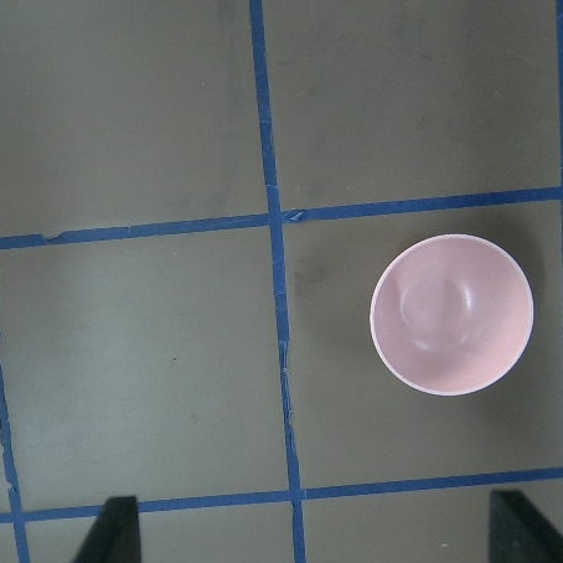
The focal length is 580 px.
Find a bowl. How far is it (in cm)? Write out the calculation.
Pixel: (452, 306)
Opposite edges: (451, 234), (451, 394)
Span in pixels = 394 - 234 = 160 px
True span ~ 12.0 cm
Depth = focal length * true span / span in pixels = 580 * 12.0 / 160 = 43.5 cm
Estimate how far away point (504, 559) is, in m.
0.137
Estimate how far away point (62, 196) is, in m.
0.462
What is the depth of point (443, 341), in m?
0.472
